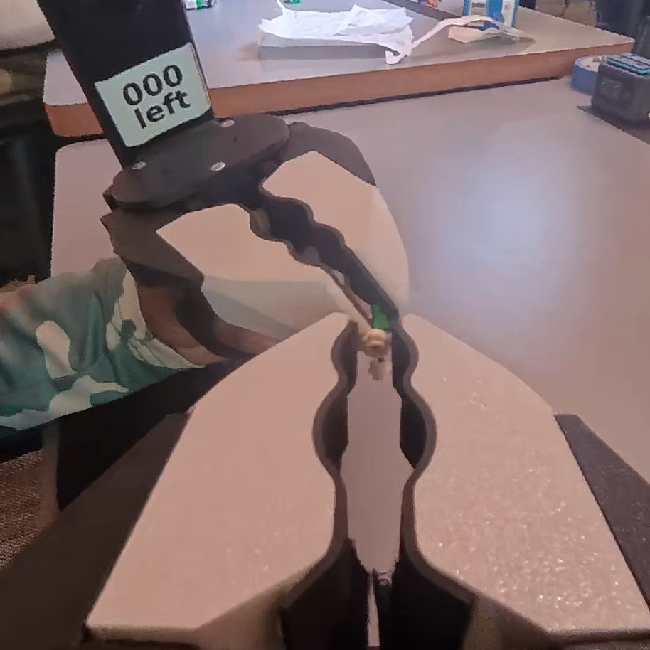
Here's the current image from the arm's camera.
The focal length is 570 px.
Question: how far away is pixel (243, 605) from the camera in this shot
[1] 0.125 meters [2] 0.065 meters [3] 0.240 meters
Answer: [2] 0.065 meters

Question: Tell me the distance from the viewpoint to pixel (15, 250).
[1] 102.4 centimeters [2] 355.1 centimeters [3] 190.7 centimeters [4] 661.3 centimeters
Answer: [1] 102.4 centimeters

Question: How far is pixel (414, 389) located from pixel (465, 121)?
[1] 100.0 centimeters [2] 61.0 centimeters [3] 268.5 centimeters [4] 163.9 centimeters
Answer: [2] 61.0 centimeters

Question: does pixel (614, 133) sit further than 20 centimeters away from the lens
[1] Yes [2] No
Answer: [1] Yes

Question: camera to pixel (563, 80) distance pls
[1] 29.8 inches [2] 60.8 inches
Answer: [1] 29.8 inches

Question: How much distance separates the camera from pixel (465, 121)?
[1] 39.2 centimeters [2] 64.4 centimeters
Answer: [2] 64.4 centimeters

